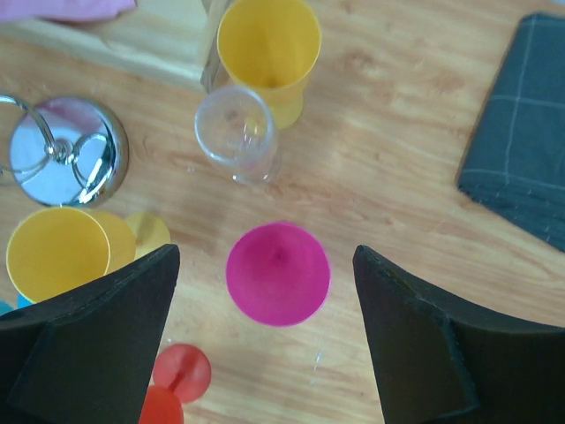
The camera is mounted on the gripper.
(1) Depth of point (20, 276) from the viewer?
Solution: approximately 27.7 cm
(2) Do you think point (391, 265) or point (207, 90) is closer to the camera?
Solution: point (391, 265)
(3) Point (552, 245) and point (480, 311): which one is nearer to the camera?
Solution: point (480, 311)
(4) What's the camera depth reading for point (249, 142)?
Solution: approximately 26.7 cm
